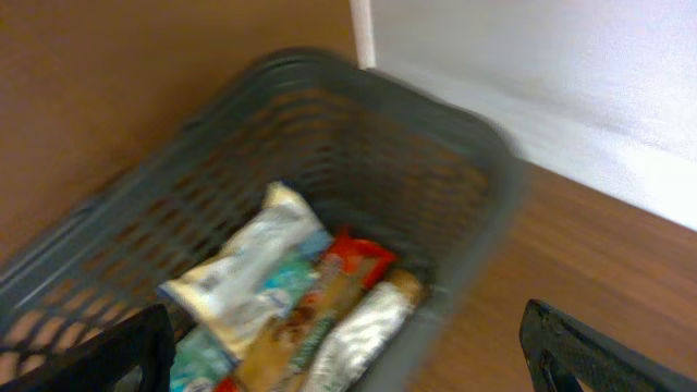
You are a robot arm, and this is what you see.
<question>Align with the grey basket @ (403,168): left or right? Reply in plain English.</question>
<answer>Horizontally, the grey basket is offset from the gripper to the right.</answer>
<question>How deep is the grey basket relative to the fingertips, in the gripper's pointing direction in m? Reply in plain English.</question>
<answer>Only counting the approach direction, the grey basket is forward of the fingertip plane by 0.304 m.</answer>
